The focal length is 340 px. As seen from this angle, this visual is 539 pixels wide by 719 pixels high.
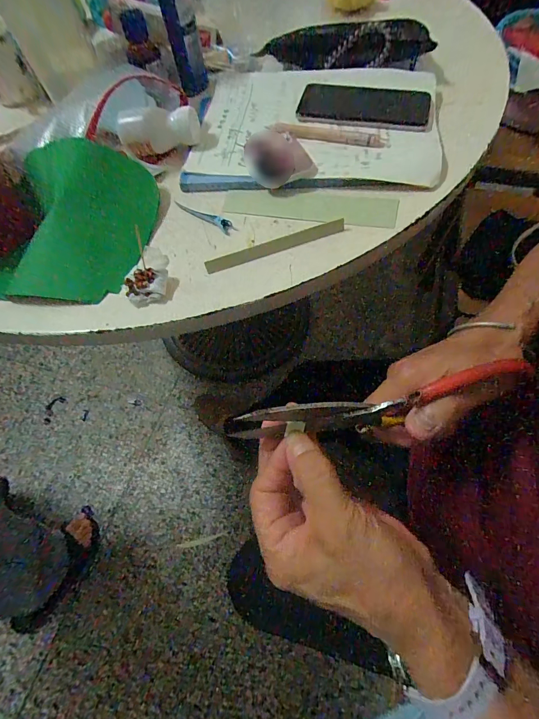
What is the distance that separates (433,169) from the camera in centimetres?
37.0

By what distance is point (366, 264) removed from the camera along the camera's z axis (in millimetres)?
341

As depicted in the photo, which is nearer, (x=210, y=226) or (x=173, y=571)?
(x=210, y=226)

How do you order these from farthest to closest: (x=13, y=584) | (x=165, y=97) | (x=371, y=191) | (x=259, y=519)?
(x=13, y=584), (x=165, y=97), (x=371, y=191), (x=259, y=519)

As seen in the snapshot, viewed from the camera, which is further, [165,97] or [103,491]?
[103,491]

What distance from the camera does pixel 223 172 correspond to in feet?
1.29

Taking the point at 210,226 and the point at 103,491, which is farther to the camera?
the point at 103,491

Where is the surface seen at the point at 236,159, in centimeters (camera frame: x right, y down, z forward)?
(-3.9, -23.8, 40.1)

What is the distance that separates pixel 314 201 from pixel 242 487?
764 mm

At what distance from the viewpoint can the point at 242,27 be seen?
543 millimetres

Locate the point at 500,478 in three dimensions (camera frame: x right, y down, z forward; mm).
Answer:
(174, 90, 254)

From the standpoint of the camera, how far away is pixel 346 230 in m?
0.35

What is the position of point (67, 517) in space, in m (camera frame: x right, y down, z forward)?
(-0.536, 0.418, 0.891)

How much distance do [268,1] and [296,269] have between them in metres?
0.49

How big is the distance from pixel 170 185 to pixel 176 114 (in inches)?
3.23

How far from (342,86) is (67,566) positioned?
113.7 centimetres

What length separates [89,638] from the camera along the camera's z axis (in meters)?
0.78

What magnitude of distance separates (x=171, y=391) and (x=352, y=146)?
858mm

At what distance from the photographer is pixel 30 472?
0.96m

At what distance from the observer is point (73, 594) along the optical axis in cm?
82.1

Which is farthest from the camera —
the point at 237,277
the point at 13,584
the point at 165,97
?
the point at 13,584

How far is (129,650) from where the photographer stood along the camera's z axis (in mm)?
761

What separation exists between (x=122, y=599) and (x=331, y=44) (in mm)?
1151
